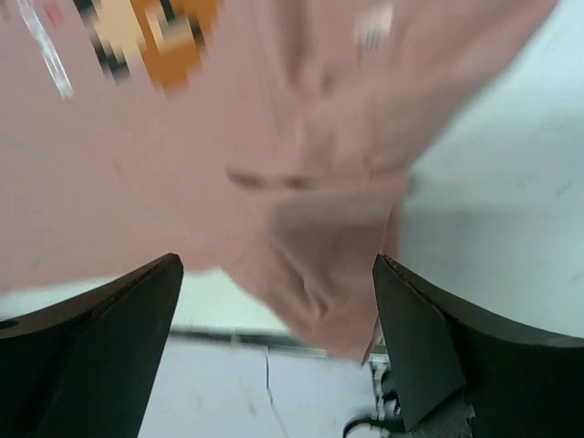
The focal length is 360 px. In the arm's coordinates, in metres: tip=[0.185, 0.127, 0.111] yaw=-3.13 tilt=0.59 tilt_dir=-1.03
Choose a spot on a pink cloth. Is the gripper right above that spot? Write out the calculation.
Pink cloth: pixel (242, 136)
Going straight down, the gripper lands at: (328, 200)
Offset right in the image ≈ -0.063 m
Offset up in the image ≈ 0.036 m
Image right, in the arm's axes = (cos(yaw), sin(yaw)) = (cos(-3.13), sin(-3.13)) = (-1.000, -0.012)
Image up, in the arm's axes = (-sin(yaw), cos(yaw)) = (0.012, -1.000)
Move = offset right × image right + offset up × image up = -0.063 × (-1.000, -0.012) + 0.036 × (0.012, -1.000) = (0.063, -0.035) m
New position = tip + move = (0.185, 0.127) + (0.063, -0.035) = (0.248, 0.092) m
Length of the move = √(0.063² + (-0.035)²) = 0.072 m
Lined up (within 0.02 m)? 0.072 ≥ 0.02, so no
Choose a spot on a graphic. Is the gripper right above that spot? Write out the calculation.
Graphic: pixel (165, 34)
Going straight down, the gripper lands at: (328, 200)
Offset right in the image ≈ -0.113 m
Offset up in the image ≈ 0.099 m
Image right, in the arm's axes = (cos(yaw), sin(yaw)) = (cos(-3.13), sin(-3.13)) = (-1.000, -0.012)
Image up, in the arm's axes = (-sin(yaw), cos(yaw)) = (0.012, -1.000)
Move = offset right × image right + offset up × image up = -0.113 × (-1.000, -0.012) + 0.099 × (0.012, -1.000) = (0.114, -0.098) m
New position = tip + move = (0.185, 0.127) + (0.114, -0.098) = (0.299, 0.029) m
Length of the move = √(0.114² + (-0.098)²) = 0.150 m
Lined up (within 0.02 m)? 0.150 ≥ 0.02, so no
